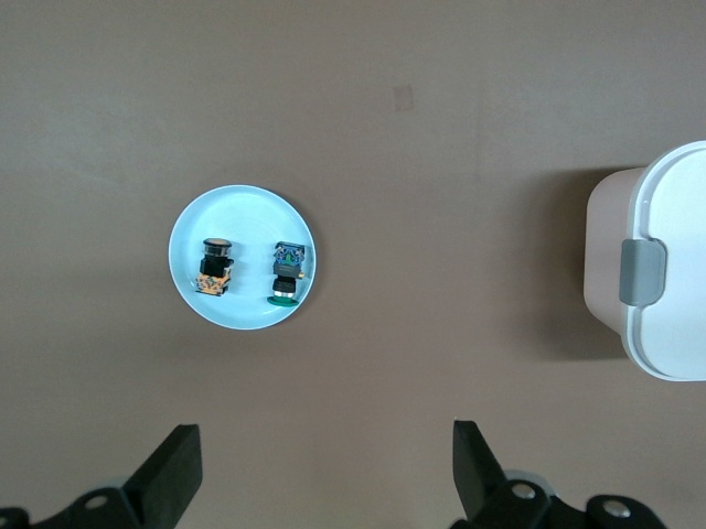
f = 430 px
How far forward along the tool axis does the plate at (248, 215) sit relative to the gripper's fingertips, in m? 0.386 metres or so.
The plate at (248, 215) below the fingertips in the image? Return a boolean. False.
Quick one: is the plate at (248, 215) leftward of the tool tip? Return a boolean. true
